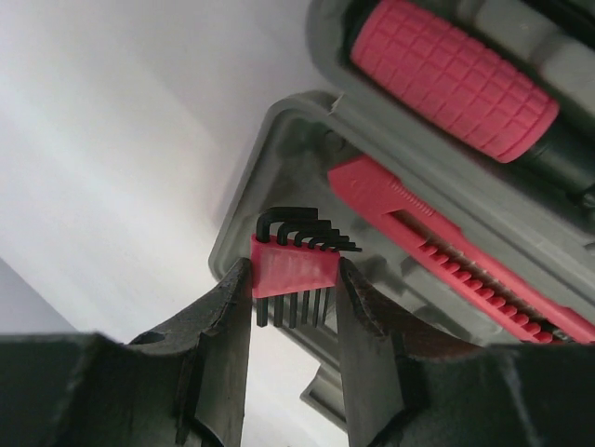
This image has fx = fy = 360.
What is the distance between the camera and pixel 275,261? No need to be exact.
roughly 6 inches
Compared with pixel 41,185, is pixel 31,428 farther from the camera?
no
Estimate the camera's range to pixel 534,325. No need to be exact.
roughly 5 inches
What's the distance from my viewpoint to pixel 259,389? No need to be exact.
roughly 12 inches
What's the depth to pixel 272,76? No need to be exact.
roughly 6 inches
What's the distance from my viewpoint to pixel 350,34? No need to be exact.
roughly 4 inches
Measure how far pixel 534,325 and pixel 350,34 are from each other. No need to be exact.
roughly 5 inches
